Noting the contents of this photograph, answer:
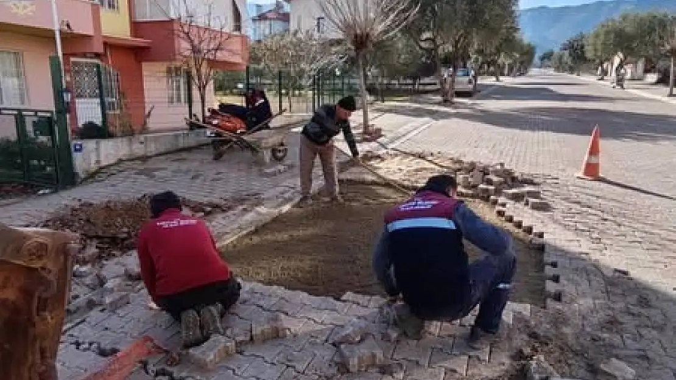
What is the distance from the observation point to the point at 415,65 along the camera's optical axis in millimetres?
34594

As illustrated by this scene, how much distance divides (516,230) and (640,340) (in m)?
2.52

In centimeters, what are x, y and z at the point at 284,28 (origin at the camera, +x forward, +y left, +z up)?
(6538, 664, 1997)

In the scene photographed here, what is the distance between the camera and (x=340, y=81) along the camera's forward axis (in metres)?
22.2

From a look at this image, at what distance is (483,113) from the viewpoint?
2208cm

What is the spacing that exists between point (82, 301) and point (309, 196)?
3845 millimetres

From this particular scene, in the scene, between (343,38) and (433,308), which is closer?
(433,308)

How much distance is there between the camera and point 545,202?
755cm

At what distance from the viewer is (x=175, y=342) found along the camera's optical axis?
3.53 m

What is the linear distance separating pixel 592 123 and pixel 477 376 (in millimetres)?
17197

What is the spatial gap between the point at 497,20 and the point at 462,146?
14.7m

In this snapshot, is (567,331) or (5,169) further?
(5,169)

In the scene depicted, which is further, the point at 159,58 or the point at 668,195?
the point at 159,58

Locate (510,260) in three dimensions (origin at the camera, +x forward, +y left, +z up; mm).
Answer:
(3385, -1102, -451)

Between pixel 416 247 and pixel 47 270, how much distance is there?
192cm

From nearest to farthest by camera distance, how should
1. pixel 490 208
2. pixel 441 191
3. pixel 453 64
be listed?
pixel 441 191 < pixel 490 208 < pixel 453 64

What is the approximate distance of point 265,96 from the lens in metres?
12.1

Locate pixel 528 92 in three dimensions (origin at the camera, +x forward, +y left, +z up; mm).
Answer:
(39219, -14074, 7251)

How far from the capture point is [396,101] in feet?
93.9

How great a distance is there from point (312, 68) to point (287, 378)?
726 inches

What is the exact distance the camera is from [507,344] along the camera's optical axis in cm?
343

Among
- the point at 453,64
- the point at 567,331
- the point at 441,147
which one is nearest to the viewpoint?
the point at 567,331

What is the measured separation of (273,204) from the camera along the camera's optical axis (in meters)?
7.47
